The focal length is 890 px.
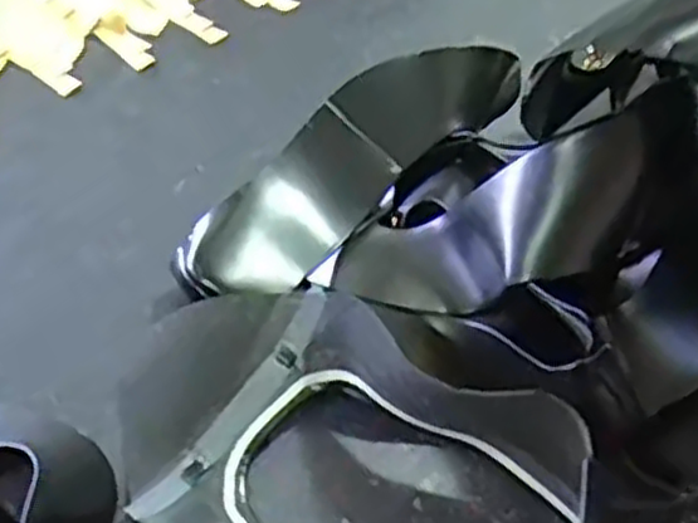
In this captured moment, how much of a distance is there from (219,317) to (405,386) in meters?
0.126

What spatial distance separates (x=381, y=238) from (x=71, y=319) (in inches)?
7.79

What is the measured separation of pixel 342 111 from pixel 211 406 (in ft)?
0.686

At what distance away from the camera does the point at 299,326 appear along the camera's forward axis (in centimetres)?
48.8

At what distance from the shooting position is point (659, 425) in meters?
0.449

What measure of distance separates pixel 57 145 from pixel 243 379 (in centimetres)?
29.3

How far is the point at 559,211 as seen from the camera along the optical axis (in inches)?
17.16

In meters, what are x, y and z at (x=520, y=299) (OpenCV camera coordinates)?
(0.088, 0.020, 0.459)

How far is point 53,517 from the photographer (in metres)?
0.418

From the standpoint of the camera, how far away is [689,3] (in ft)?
1.290

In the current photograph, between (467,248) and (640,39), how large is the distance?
0.454 feet

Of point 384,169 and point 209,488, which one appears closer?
point 209,488

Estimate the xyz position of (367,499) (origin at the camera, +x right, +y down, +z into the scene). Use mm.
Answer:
(10, 121, 451)

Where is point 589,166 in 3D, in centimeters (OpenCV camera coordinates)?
(11.7, -4.6, 43.4)

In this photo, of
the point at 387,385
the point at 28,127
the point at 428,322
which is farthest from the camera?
the point at 28,127

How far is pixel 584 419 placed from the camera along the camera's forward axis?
1.281 feet

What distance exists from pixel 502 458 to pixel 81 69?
0.507 meters

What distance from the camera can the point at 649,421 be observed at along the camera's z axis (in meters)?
0.454

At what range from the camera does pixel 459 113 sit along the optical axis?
56.5 cm

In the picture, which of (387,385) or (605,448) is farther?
(387,385)

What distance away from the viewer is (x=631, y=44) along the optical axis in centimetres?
40.1

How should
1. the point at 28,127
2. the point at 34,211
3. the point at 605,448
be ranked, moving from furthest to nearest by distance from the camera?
the point at 28,127 > the point at 34,211 > the point at 605,448

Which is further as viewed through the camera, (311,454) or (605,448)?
(311,454)
